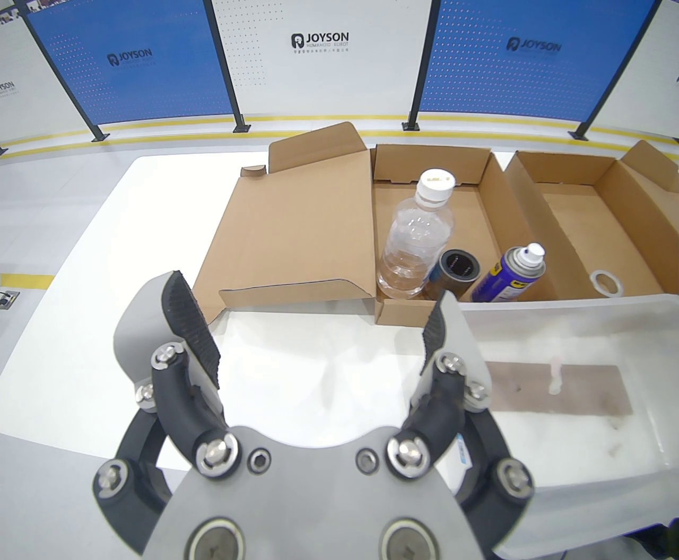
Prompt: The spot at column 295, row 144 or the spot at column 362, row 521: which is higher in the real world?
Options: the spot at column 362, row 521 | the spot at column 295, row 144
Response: the spot at column 362, row 521

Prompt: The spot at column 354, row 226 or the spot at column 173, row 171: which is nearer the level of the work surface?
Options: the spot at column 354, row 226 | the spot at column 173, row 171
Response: the spot at column 173, row 171

